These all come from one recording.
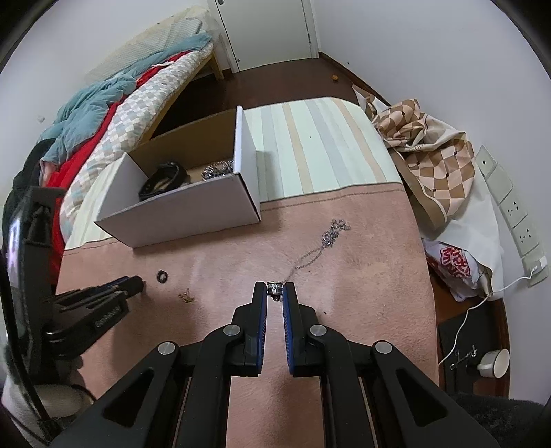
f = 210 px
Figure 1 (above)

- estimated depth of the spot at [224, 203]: 179 mm
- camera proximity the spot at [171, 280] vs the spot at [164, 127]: the spot at [171, 280]
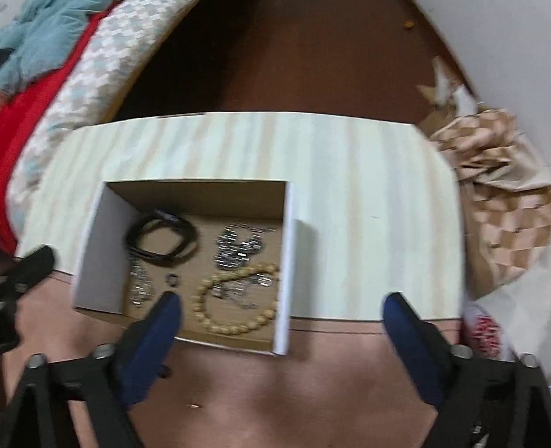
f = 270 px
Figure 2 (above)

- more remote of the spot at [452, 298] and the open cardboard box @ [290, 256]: the spot at [452, 298]
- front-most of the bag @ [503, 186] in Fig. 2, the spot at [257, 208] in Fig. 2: the spot at [257, 208] in Fig. 2
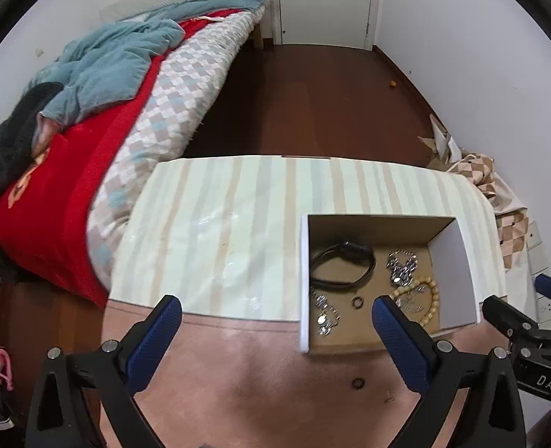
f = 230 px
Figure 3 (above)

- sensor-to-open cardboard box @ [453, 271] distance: 197 mm
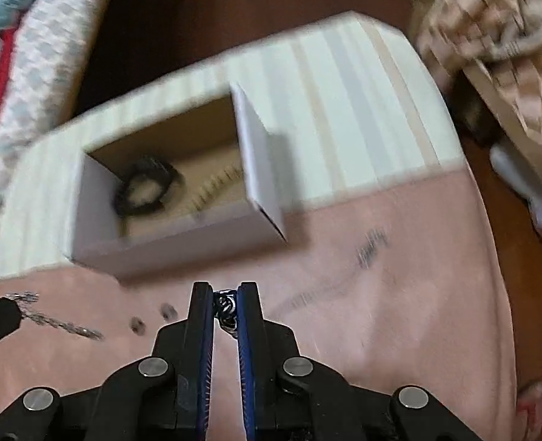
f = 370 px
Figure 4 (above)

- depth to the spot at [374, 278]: 276 mm
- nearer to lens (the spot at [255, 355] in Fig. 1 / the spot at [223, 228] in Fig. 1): the spot at [255, 355] in Fig. 1
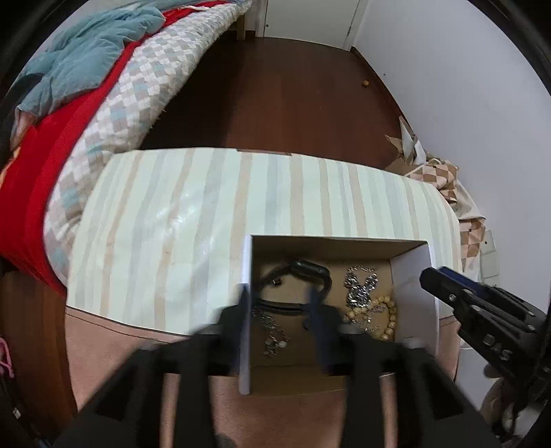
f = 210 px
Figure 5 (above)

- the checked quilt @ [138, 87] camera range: 284 mm
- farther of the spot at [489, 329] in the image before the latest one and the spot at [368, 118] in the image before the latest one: the spot at [368, 118] in the image before the latest one
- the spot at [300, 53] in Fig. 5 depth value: 1247 mm
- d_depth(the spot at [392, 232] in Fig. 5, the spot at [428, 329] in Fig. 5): 97 mm
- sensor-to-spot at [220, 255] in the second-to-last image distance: 323 mm
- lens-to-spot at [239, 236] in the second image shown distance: 251 mm
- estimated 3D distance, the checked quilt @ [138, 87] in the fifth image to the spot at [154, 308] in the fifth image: 425 mm
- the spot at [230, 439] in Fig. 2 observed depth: 185 mm
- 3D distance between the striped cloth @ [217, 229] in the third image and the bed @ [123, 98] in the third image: 411 mm
